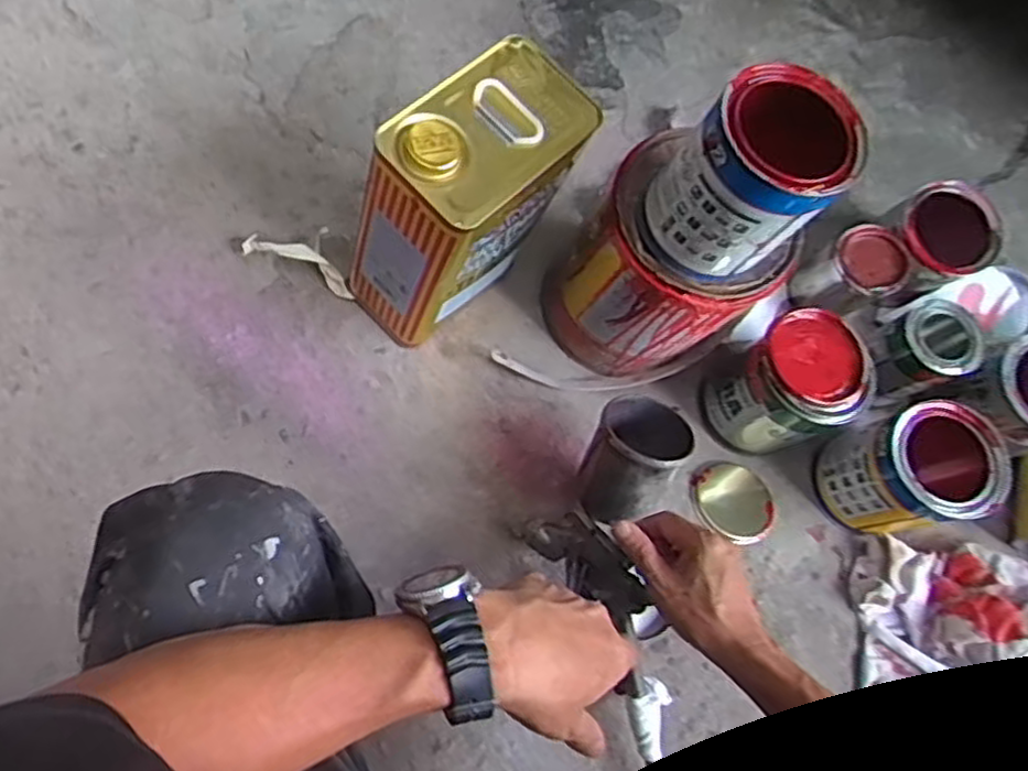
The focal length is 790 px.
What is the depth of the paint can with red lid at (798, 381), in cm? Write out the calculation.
Edges: (720, 443), (855, 330)
Real size ≈ 17.4 cm
Apparent size = √((855 - 720)² + (443 - 330)²) = 176 px
Depth = focal length × real size / apparent size = 790 × 17.4 / 176 = 78.1 cm
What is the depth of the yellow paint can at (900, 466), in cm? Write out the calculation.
Edges: (813, 480), (1010, 453)
Real size ≈ 19.3 cm
Apparent size = √((1010 - 813)² + (480 - 453)²) = 199 px
Depth = focal length × real size / apparent size = 790 × 19.3 / 199 = 76.6 cm
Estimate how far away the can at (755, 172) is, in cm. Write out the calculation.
Edges: (835, 83), (672, 268)
Real size ≈ 18.3 cm
Apparent size = √((835 - 672)² + (268 - 83)²) = 247 px
Depth = focal length × real size / apparent size = 790 × 18.3 / 247 = 58.5 cm
